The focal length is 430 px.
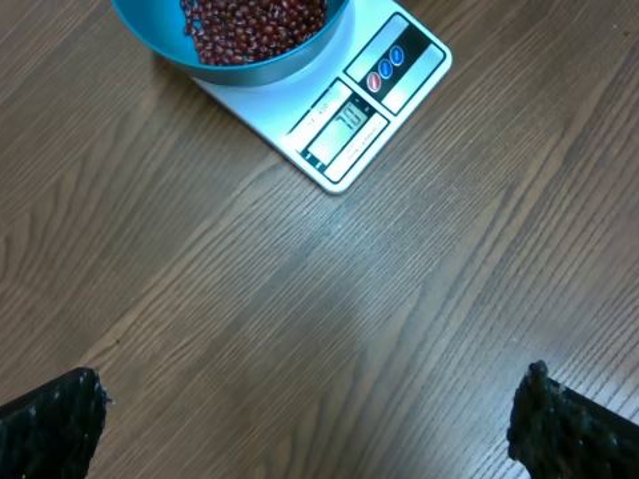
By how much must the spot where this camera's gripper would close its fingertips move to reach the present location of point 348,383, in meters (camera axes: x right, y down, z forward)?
(0.024, 0.078, 0.241)

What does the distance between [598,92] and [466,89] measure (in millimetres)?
108

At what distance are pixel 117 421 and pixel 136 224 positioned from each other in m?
0.157

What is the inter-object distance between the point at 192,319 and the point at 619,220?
13.78 inches

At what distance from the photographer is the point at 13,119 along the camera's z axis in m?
0.370

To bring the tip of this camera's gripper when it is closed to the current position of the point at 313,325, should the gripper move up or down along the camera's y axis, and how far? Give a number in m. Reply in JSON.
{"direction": "down", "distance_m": 0.034}

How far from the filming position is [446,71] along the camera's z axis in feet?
1.144

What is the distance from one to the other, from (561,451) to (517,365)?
282mm

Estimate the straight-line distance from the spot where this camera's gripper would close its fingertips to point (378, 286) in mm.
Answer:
253

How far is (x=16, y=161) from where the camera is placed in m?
0.365

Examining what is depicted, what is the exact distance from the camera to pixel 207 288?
34.7cm

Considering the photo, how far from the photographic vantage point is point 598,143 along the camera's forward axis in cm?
35.2

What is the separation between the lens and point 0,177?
1.194 feet

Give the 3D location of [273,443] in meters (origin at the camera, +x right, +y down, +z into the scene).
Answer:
(-0.036, 0.158, 0.332)

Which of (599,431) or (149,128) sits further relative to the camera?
(149,128)

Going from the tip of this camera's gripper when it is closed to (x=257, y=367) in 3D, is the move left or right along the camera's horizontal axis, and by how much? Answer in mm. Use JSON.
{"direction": "left", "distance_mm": 47}

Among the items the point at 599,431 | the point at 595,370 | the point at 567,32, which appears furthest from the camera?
the point at 567,32

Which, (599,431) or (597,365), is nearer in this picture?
(599,431)

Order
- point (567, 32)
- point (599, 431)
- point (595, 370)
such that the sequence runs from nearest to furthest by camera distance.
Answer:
point (599, 431) → point (595, 370) → point (567, 32)

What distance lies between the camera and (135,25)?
272 mm

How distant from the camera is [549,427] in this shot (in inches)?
3.25

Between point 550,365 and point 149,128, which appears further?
point 149,128

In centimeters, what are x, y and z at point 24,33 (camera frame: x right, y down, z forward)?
(-26.3, -18.3, 37.9)

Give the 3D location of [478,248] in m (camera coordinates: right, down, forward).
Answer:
(0.126, 0.007, 0.345)

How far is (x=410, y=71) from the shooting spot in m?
0.346

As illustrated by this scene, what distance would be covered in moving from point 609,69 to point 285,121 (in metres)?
0.272

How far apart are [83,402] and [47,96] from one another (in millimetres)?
376
